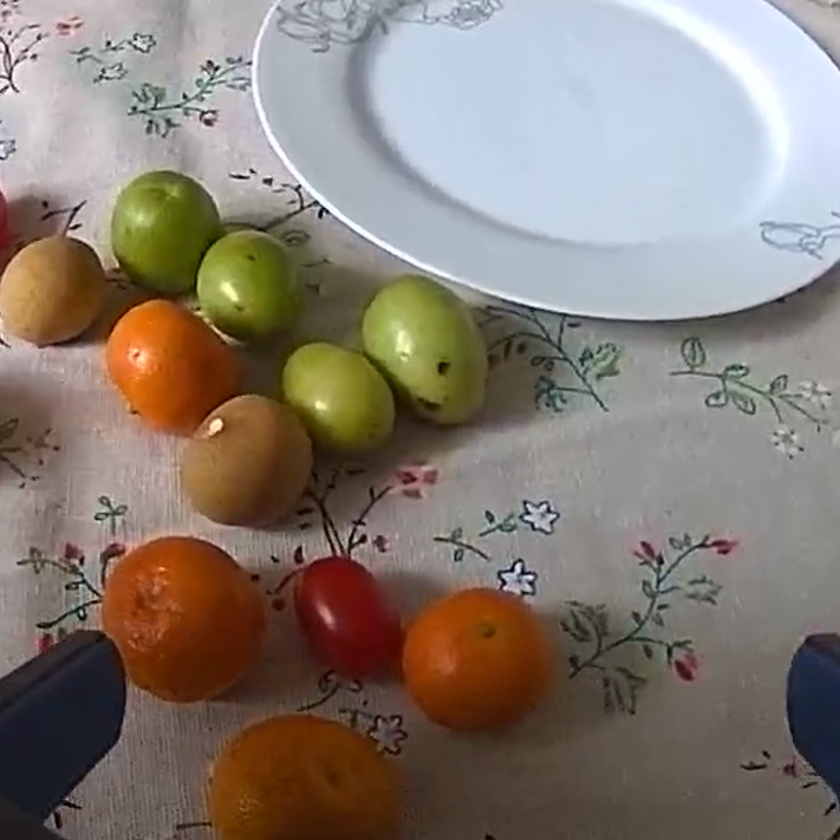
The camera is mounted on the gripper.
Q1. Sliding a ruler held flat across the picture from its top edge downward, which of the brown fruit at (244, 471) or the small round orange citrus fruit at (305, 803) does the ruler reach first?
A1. the brown fruit

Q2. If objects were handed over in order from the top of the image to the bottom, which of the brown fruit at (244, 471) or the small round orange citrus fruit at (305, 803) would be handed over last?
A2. the small round orange citrus fruit

